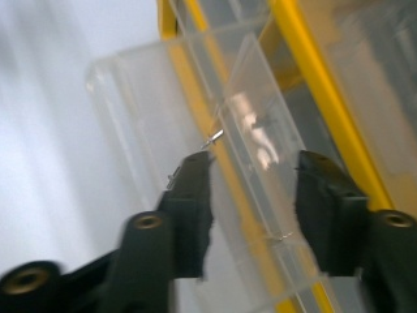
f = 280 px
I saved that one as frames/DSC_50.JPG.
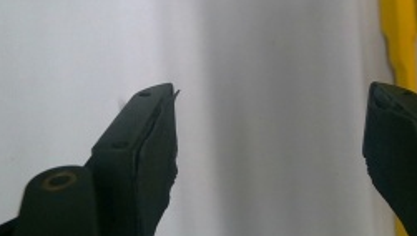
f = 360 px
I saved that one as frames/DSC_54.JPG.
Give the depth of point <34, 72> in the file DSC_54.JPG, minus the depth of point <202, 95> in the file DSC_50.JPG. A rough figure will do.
-7 cm
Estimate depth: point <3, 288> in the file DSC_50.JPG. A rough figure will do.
6 cm
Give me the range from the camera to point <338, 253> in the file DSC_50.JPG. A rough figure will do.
7 cm
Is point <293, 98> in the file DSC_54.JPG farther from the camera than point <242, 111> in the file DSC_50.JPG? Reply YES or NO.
YES
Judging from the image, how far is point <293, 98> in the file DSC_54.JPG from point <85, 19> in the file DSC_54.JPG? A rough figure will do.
16 cm
